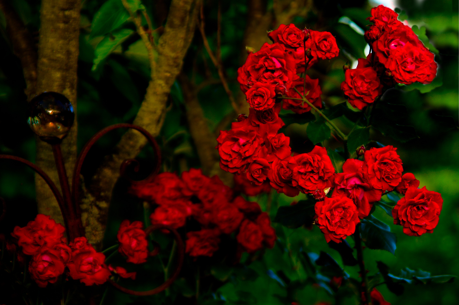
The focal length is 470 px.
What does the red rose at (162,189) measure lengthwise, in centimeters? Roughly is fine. 9cm
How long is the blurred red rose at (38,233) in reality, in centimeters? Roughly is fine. 6cm
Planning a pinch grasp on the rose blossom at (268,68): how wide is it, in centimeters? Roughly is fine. 7cm
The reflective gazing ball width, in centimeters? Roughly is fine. 6cm
